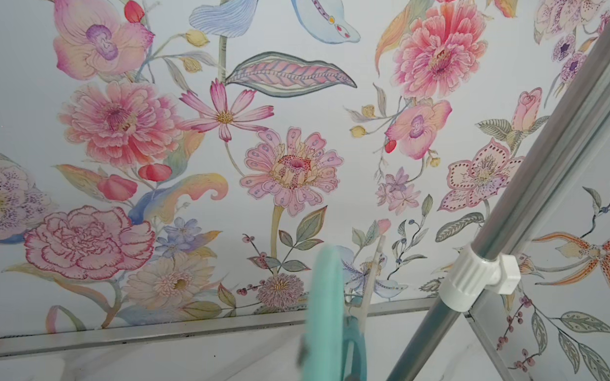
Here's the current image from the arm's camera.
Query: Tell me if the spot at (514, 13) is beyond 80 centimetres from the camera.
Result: no
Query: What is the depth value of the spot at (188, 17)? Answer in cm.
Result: 36.3 centimetres
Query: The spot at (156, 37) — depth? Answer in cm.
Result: 36.8 centimetres
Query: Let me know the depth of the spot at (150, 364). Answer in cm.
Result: 53.0 centimetres
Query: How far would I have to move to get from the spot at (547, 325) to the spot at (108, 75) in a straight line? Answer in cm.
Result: 80.1 centimetres
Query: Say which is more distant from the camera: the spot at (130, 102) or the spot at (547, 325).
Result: the spot at (547, 325)
